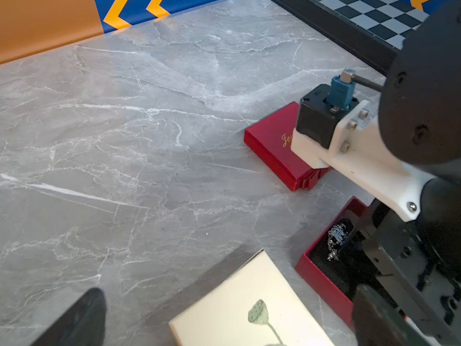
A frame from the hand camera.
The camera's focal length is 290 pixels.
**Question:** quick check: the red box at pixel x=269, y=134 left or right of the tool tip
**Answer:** right

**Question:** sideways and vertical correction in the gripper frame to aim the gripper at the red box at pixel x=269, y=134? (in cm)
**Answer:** 4.5 to the right / 6.0 down

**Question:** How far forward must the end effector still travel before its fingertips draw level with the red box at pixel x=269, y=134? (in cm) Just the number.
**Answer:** 24.1

